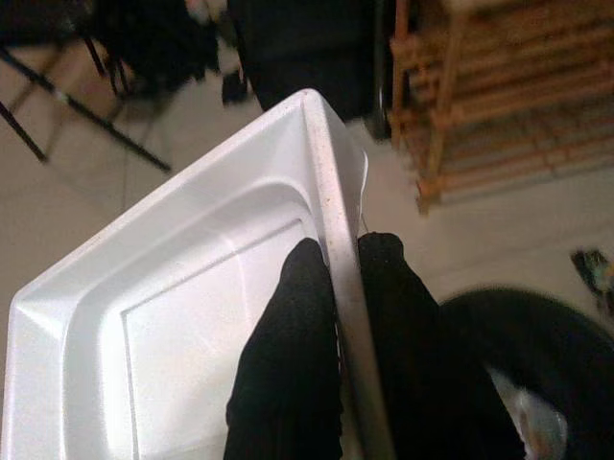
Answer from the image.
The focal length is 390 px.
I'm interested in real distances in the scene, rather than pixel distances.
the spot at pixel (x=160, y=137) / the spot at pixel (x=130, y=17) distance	30.1 cm.
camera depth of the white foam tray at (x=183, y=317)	17.3 cm.
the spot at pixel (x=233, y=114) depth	101.9 cm.
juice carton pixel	Can't see any juice carton.
